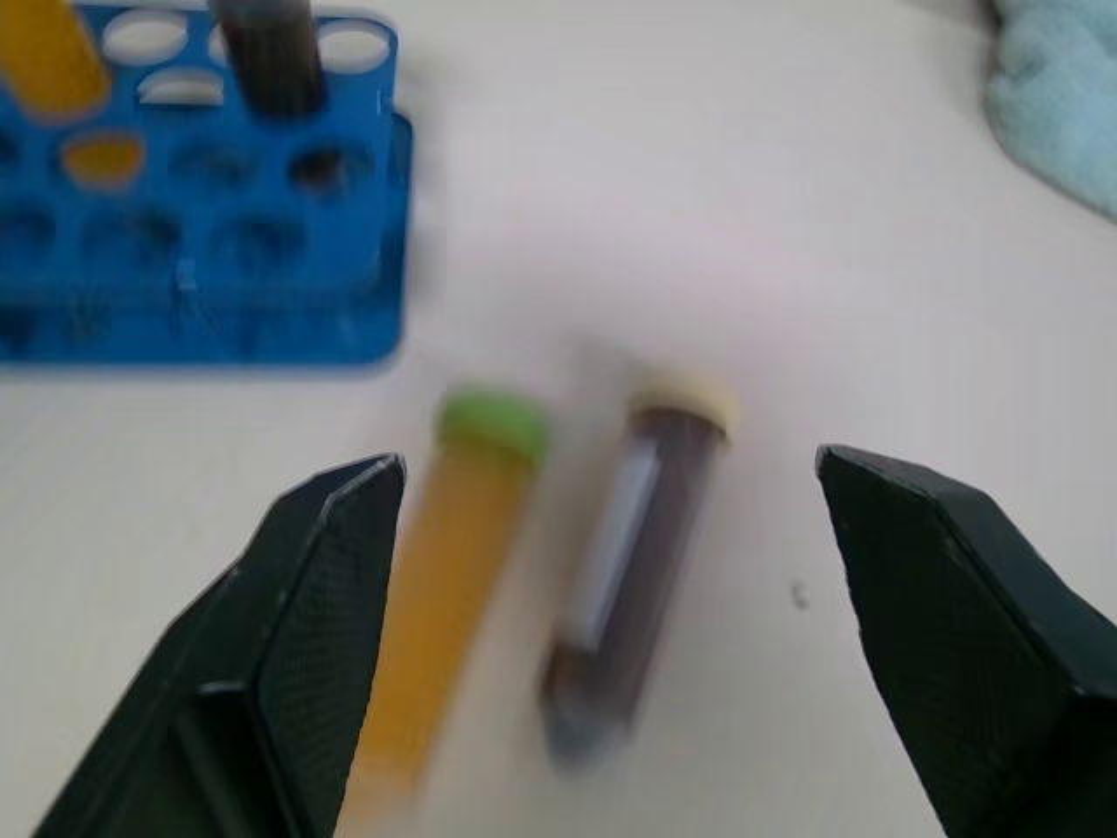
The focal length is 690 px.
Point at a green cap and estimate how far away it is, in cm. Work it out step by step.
Location: (507, 419)
Edges: (443, 407), (547, 437)
Size in pixels = √((547 - 443)² + (437 - 407)²) = 108 px
Actual size ≈ 3.2 cm
Depth = focal length × actual size / size in pixels = 690 × 3.2 / 108 = 20.4 cm
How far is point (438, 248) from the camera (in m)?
0.255
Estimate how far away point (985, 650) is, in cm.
6.4
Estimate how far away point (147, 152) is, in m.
0.210
